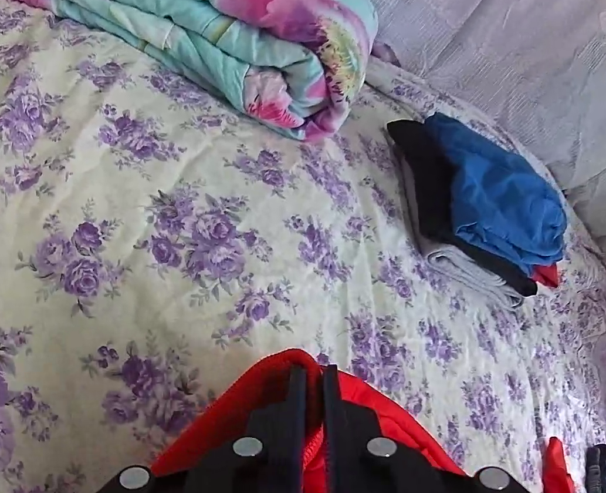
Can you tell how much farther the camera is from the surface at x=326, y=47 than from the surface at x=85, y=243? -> roughly 4.4 inches
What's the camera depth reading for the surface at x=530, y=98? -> roughly 23.1 inches
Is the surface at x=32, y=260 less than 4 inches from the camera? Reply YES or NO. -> NO
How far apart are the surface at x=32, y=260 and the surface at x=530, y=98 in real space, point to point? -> roughly 31.6 inches
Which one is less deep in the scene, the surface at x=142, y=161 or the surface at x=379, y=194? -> the surface at x=142, y=161
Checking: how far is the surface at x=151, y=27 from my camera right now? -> roughly 10.4 inches
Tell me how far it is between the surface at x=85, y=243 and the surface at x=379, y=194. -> roughly 12.2 inches
